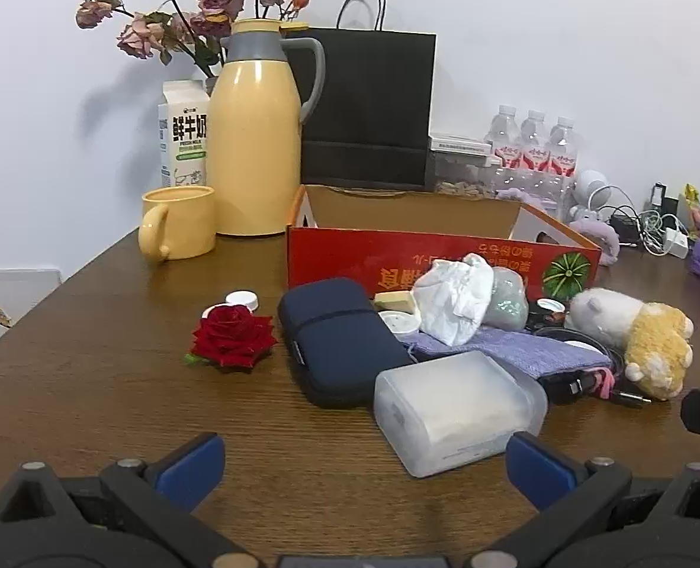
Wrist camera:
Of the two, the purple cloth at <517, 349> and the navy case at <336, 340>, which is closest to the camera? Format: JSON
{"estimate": "purple cloth"}
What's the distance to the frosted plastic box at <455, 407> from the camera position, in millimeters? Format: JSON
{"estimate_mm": 218}
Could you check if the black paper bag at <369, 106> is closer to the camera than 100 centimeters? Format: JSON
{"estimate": true}
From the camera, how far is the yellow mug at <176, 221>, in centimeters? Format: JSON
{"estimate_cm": 49.4}
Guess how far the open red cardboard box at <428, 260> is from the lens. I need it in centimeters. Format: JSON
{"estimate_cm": 40.7}
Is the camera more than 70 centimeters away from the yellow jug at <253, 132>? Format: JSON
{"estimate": false}
